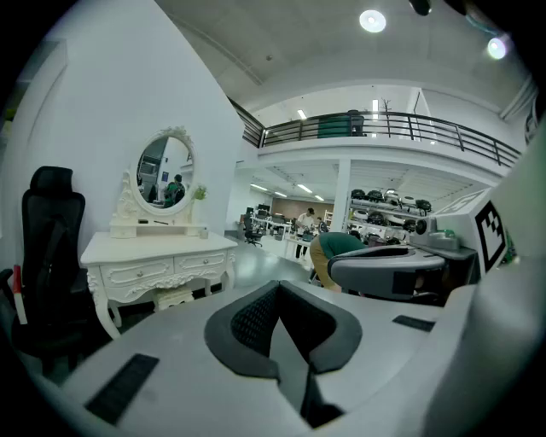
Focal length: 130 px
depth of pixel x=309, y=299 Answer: 3.0 in
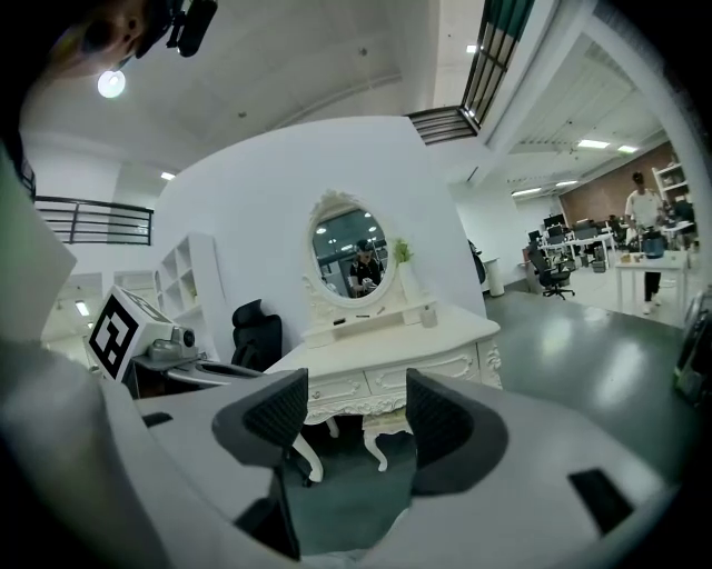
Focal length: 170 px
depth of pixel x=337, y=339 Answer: 34.7 in
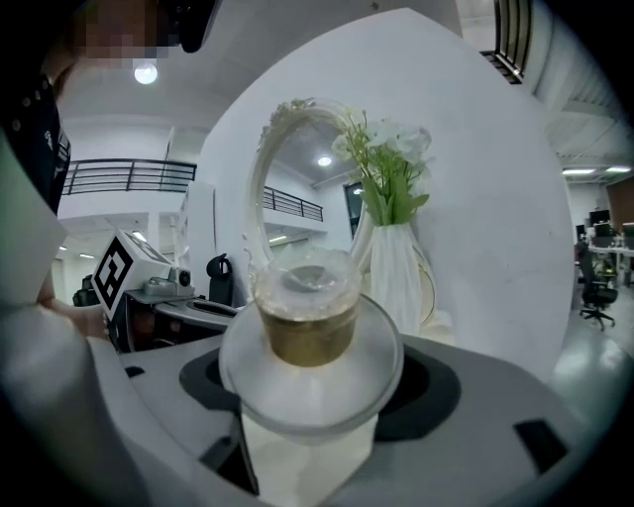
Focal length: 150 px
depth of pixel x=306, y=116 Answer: 15.0 in
